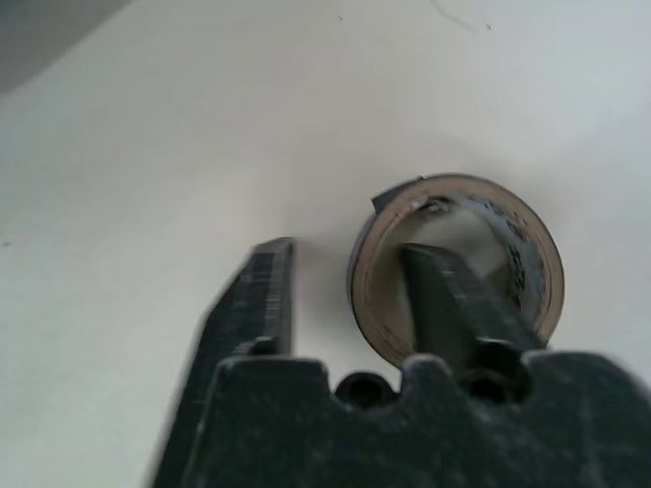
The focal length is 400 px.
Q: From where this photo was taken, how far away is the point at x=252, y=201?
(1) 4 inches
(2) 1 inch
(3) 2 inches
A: (1)
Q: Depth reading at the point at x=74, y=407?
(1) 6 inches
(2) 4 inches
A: (2)
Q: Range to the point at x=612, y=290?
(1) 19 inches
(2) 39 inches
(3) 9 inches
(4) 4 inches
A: (4)
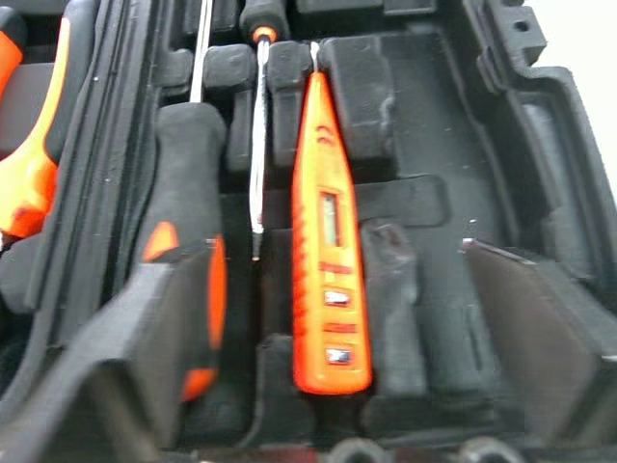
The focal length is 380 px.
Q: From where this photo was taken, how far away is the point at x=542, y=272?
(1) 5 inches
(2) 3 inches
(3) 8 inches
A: (2)
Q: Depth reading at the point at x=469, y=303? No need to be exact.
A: 5 inches
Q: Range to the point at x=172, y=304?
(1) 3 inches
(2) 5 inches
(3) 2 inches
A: (1)
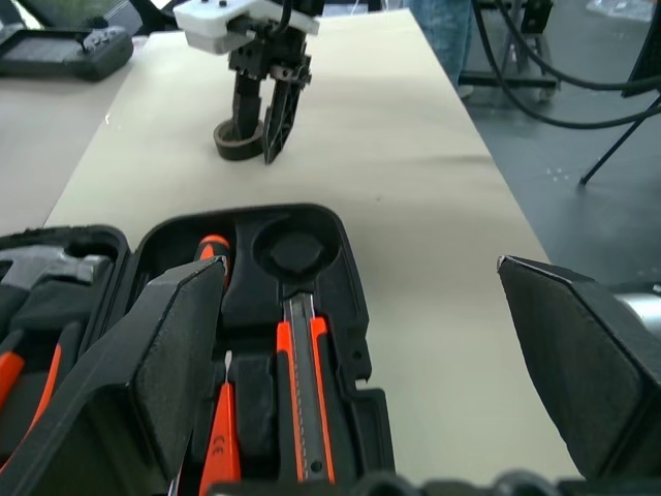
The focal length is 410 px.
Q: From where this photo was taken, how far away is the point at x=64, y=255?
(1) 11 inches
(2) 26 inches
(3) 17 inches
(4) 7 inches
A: (1)
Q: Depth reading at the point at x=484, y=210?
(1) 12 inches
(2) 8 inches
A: (1)
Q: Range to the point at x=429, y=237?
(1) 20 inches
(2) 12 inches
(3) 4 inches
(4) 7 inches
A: (2)
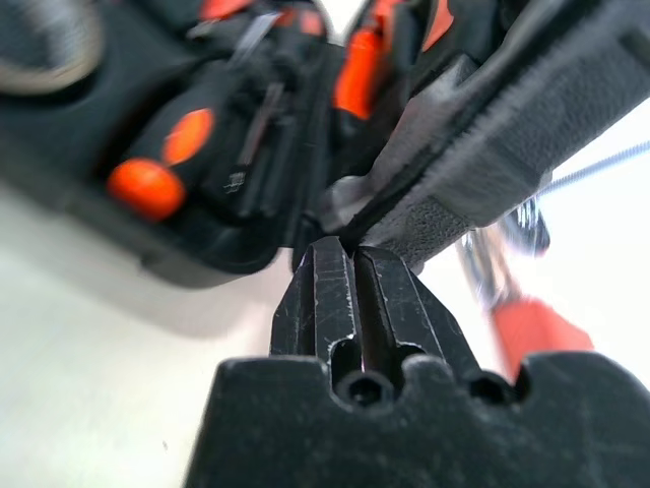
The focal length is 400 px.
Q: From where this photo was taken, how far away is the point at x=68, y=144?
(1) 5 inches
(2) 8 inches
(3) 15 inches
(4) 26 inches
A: (1)
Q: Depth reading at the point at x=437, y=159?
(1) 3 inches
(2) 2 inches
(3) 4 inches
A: (3)
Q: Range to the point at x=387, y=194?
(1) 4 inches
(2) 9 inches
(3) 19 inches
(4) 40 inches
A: (1)
